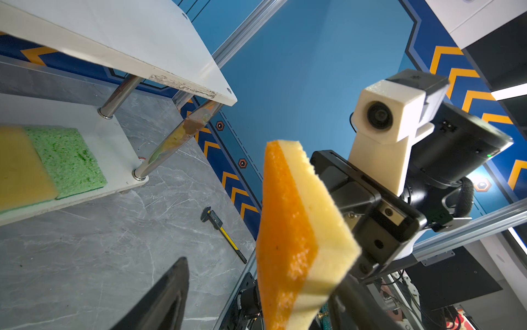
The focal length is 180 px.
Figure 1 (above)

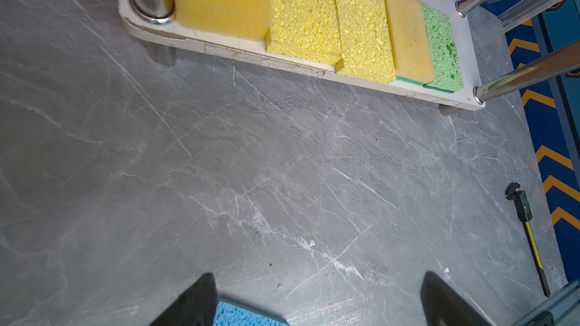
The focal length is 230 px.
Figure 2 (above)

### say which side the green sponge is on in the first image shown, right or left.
left

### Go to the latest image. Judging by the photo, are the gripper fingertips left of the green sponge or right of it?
left

